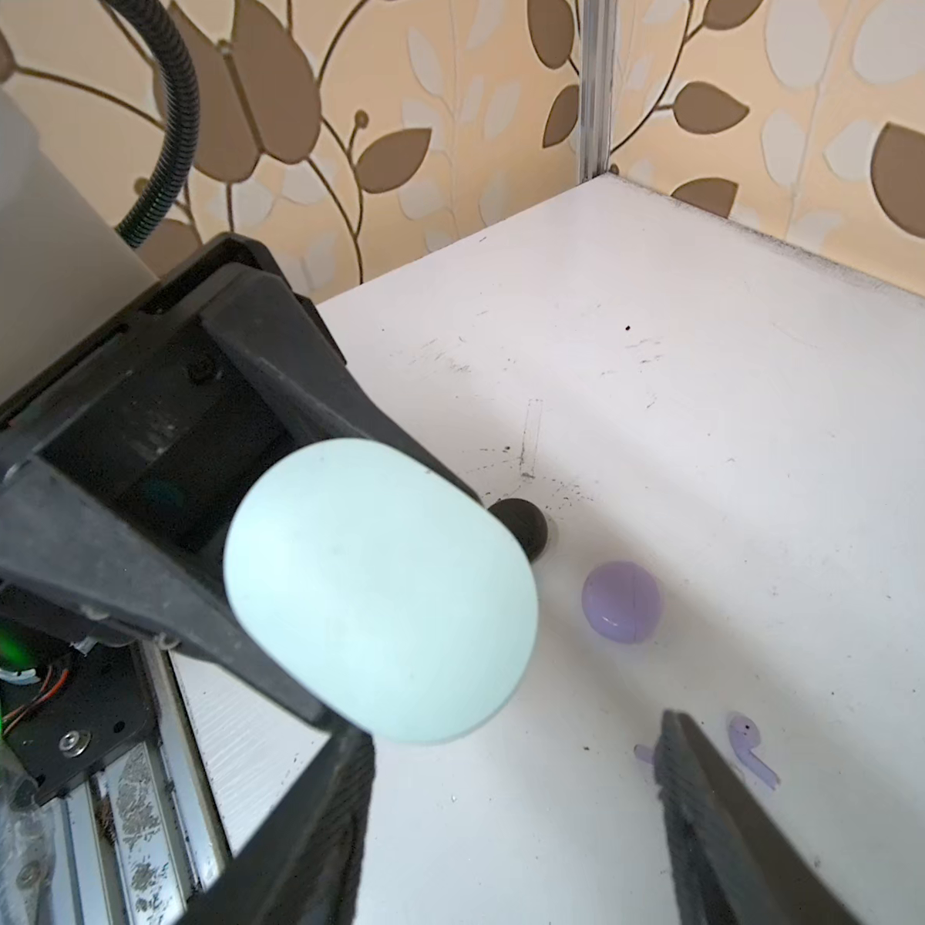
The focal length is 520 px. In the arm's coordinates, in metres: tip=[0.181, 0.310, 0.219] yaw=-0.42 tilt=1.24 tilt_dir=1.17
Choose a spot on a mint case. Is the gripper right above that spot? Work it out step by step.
Mint case: pixel (382, 592)
Going straight down, the gripper lands at: (536, 894)
Error right in the picture ≈ -0.022 m
Error up in the picture ≈ 0.019 m
Picture right, in the arm's axes = (cos(yaw), sin(yaw)) = (cos(-0.42), sin(-0.42)) = (0.913, -0.408)
Picture up, in the arm's axes = (-sin(yaw), cos(yaw)) = (0.408, 0.913)
Move = error right × picture right + error up × picture up = -0.022 × (0.913, -0.408) + 0.019 × (0.408, 0.913) = (-0.012, 0.026) m
New position = tip + move = (0.181, 0.310) + (-0.012, 0.026) = (0.169, 0.336) m
Distance to move = √((-0.012)² + 0.026²) = 0.029 m
Lined up (within 0.02 m)? 0.029 ≥ 0.02, so no
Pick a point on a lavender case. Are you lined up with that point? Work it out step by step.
Lavender case: pixel (623, 600)
Going straight down, the gripper lands at: (536, 894)
Error right in the picture ≈ 0.058 m
Error up in the picture ≈ 0.129 m
Picture right, in the arm's axes = (cos(yaw), sin(yaw)) = (cos(-0.42), sin(-0.42)) = (0.913, -0.408)
Picture up, in the arm's axes = (-sin(yaw), cos(yaw)) = (0.408, 0.913)
Move = error right × picture right + error up × picture up = 0.058 × (0.913, -0.408) + 0.129 × (0.408, 0.913) = (0.106, 0.094) m
New position = tip + move = (0.181, 0.310) + (0.106, 0.094) = (0.287, 0.404) m
Distance to move = √(0.106² + 0.094²) = 0.142 m
Lined up (within 0.02 m)? 0.142 ≥ 0.02, so no
